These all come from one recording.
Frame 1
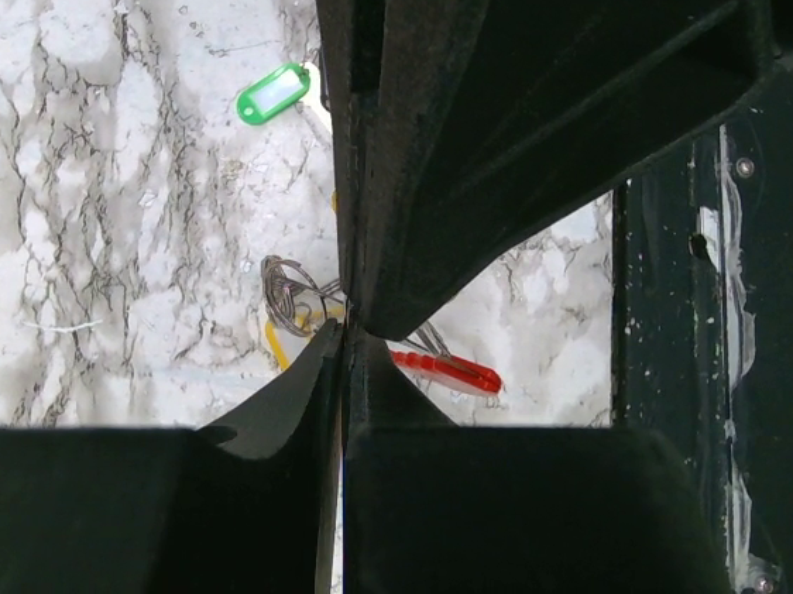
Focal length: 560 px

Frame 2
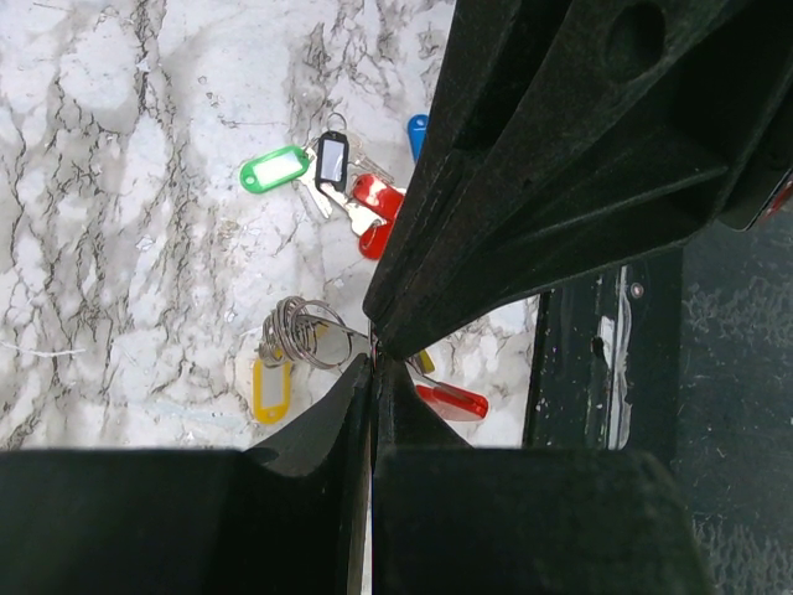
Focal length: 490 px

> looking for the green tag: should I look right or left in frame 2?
left
